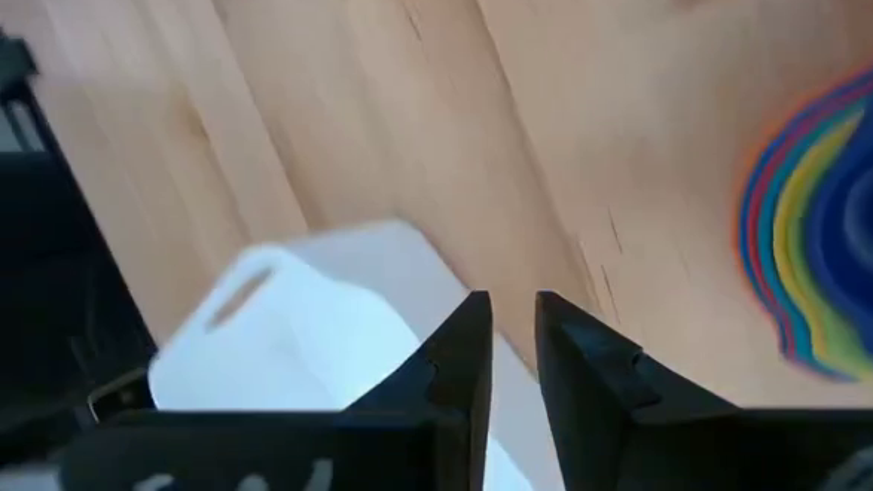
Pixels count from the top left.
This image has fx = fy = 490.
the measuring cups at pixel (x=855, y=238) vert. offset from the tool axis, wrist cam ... 0.012 m up
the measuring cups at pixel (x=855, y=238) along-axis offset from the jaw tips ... 0.011 m
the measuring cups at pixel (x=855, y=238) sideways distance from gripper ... 0.081 m right
